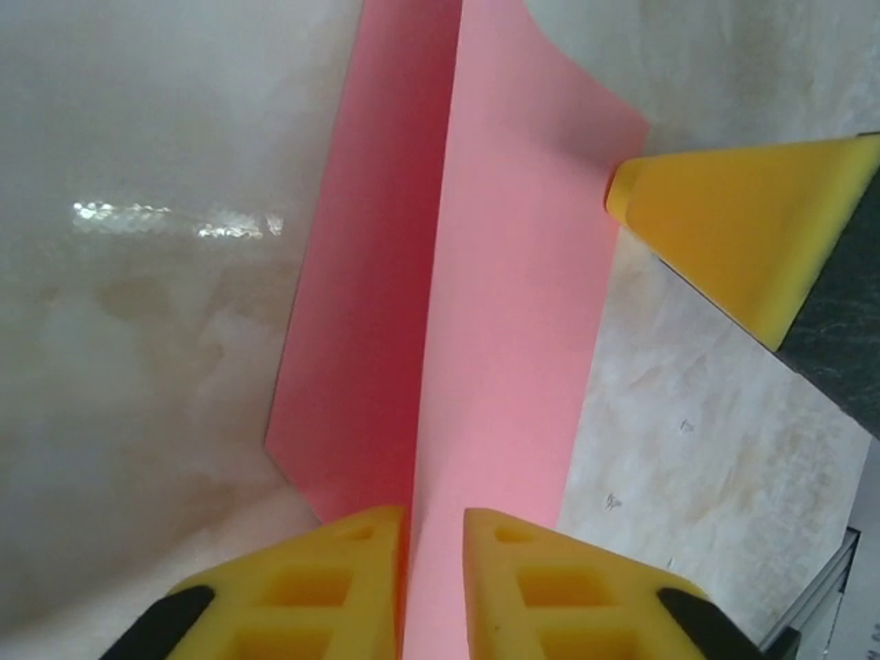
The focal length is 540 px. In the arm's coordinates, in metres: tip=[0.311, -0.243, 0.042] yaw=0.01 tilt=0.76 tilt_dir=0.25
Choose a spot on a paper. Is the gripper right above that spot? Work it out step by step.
Paper: pixel (536, 140)
Where the gripper would land: (360, 480)
Error right in the image: about 0.053 m
Error up in the image: about 0.066 m
Image right, in the arm's axes = (cos(yaw), sin(yaw)) = (cos(0.01), sin(0.01)) = (1.000, 0.010)
Image up, in the arm's axes = (-sin(yaw), cos(yaw)) = (-0.010, 1.000)
Move = error right * image right + error up * image up = 0.053 * (1.000, 0.010) + 0.066 * (-0.010, 1.000) = (0.052, 0.067) m
Target = tip + move = (0.311, -0.243) + (0.052, 0.067) = (0.363, -0.176) m
Distance to move = sqrt(0.052^2 + 0.067^2) = 0.085 m
Lined up (within 0.02 m)? 0.085 >= 0.02, so no
